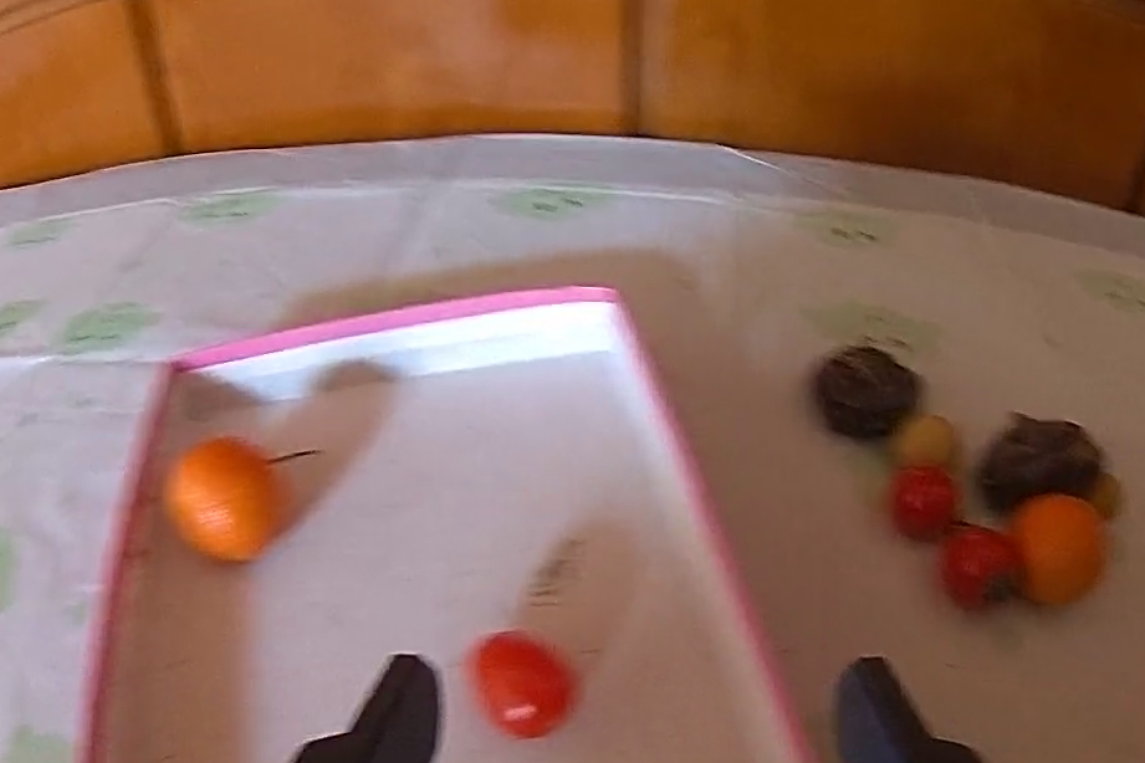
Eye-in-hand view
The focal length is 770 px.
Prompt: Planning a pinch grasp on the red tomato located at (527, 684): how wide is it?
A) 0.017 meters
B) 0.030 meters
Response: B

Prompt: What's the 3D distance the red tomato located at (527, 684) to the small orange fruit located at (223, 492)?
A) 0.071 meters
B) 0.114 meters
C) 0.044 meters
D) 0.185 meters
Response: B

